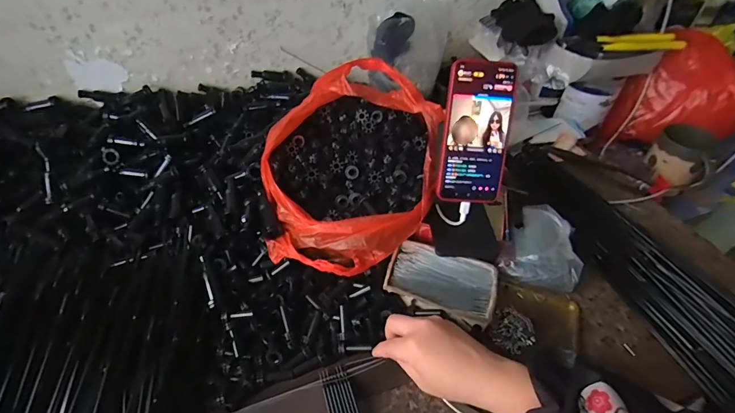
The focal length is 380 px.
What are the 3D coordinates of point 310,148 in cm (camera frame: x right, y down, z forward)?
(-8.1, -8.0, 51.8)

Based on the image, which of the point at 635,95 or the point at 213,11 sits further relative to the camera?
the point at 635,95

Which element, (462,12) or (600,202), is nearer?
(600,202)

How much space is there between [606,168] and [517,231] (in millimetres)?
307

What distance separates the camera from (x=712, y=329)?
455mm

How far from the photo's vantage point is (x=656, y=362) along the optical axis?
454 millimetres

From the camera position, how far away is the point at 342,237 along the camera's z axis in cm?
44.8

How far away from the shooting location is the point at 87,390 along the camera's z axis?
327 millimetres

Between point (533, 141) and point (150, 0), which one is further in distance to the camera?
point (533, 141)

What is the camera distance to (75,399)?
320 mm

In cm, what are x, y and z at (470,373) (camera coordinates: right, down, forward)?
(8.6, 14.3, 33.5)

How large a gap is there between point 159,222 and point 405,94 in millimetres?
372

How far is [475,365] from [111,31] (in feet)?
2.207

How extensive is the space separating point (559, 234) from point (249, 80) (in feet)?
1.869

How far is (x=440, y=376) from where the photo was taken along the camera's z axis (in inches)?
13.48

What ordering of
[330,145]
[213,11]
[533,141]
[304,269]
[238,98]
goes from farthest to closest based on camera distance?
[533,141] > [238,98] > [213,11] > [330,145] > [304,269]

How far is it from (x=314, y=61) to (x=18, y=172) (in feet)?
1.658

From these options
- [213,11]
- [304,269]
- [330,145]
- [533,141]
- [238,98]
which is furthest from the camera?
[533,141]

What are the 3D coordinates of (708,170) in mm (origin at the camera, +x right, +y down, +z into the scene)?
(560, -60, 677)

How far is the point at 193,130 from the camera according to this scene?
582mm

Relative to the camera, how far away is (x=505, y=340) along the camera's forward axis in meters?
0.446

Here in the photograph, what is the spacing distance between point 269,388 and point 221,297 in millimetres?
111

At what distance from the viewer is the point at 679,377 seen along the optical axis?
44.4 cm
